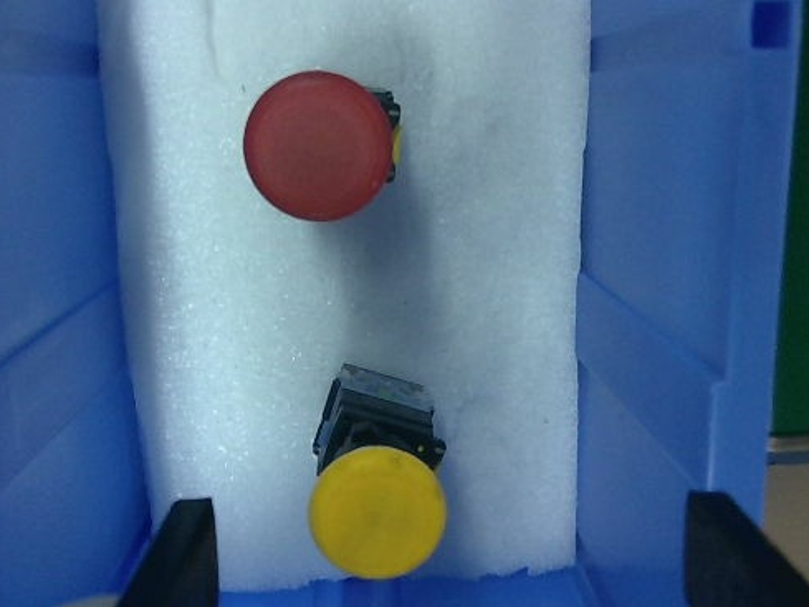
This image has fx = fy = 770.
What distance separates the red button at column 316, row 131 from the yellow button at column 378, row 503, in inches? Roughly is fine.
Just about 4 inches.
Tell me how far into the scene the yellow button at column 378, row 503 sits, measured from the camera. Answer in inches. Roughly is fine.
Roughly 8 inches from the viewpoint.
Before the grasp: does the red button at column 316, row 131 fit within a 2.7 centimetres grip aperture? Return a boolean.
false
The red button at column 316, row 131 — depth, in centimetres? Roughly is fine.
It's roughly 19 centimetres from the lens.
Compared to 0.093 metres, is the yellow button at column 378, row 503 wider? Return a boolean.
false
